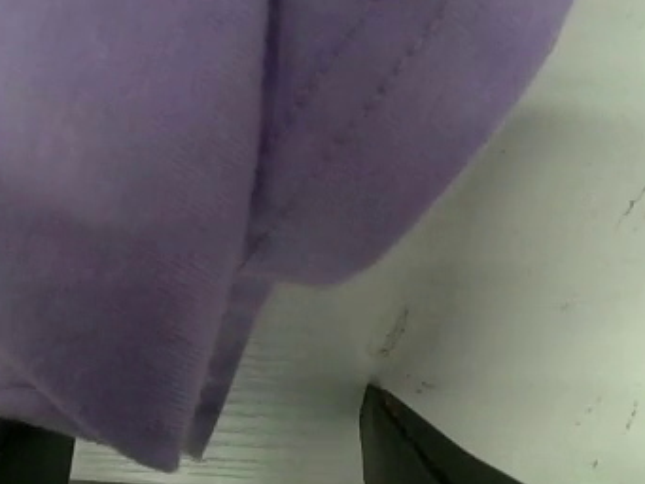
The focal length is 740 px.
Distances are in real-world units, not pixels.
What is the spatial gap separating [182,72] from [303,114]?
1.8 cm

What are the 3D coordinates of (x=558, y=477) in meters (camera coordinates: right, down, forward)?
(0.052, 0.052, 0.165)

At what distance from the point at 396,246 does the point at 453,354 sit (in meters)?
0.029

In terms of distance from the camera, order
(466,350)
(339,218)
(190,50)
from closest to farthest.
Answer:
(190,50)
(339,218)
(466,350)

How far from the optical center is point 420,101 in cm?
10.0

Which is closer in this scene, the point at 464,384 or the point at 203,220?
the point at 203,220

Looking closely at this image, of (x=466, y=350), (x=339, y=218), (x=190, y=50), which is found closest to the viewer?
(x=190, y=50)

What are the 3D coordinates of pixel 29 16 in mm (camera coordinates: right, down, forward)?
(-33, -26, 84)

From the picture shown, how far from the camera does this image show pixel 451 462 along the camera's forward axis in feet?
0.338

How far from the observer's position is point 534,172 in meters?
0.112

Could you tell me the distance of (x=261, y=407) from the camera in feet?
0.473

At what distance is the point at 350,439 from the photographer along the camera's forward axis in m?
0.153

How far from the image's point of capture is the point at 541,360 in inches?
5.47

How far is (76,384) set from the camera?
0.370 feet

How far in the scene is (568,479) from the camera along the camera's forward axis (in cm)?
16.6

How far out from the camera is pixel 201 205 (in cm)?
9.6

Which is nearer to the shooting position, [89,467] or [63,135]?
[63,135]

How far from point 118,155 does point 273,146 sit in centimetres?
2.1

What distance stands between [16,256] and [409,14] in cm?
6.1

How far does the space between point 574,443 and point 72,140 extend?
4.72 inches

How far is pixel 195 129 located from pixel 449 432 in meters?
0.091

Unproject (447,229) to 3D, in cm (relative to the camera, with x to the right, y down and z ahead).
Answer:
(1.9, -0.2, 11.8)

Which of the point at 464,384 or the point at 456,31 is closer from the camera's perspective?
the point at 456,31
